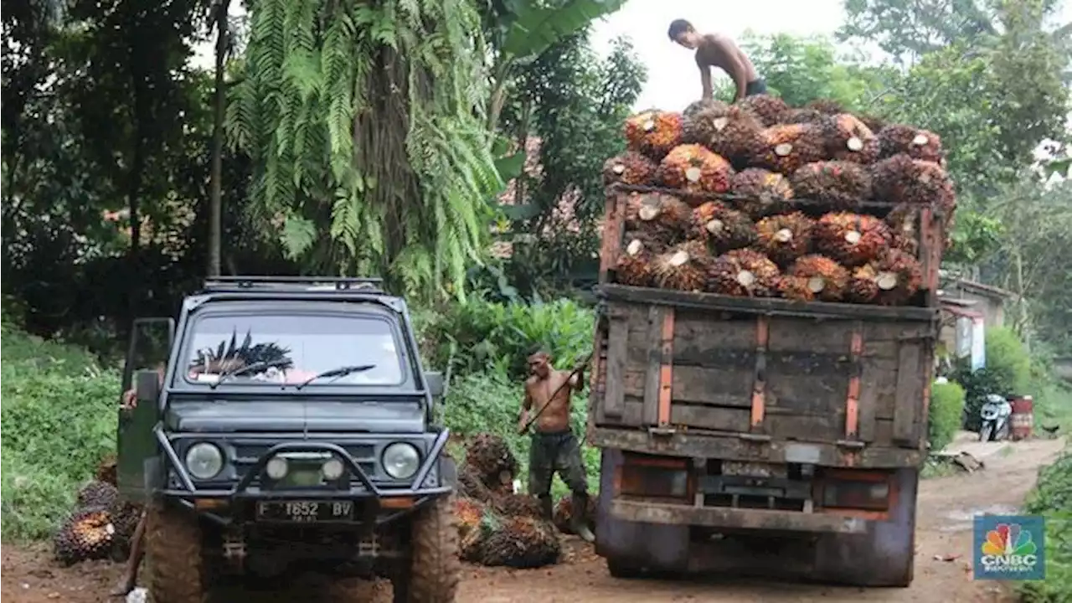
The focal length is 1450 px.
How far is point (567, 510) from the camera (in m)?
11.000
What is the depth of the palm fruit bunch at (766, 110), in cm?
979.7
